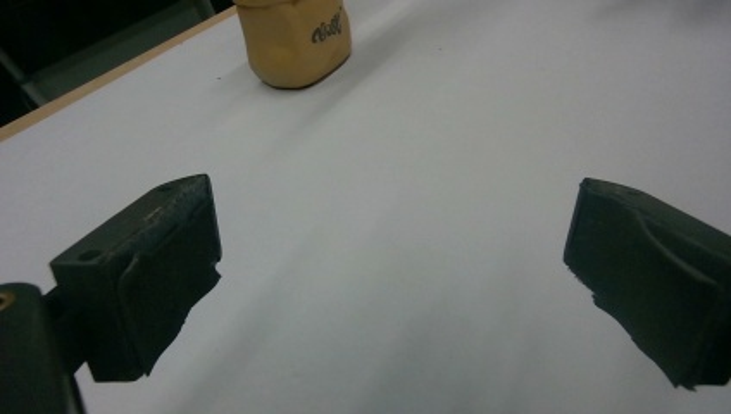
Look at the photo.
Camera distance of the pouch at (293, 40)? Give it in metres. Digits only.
0.257
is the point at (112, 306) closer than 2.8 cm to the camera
nope
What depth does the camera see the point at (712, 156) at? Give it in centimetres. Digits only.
17.2
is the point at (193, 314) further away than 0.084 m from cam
yep
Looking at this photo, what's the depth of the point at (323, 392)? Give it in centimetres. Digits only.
13.0
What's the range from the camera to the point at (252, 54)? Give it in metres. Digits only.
0.276
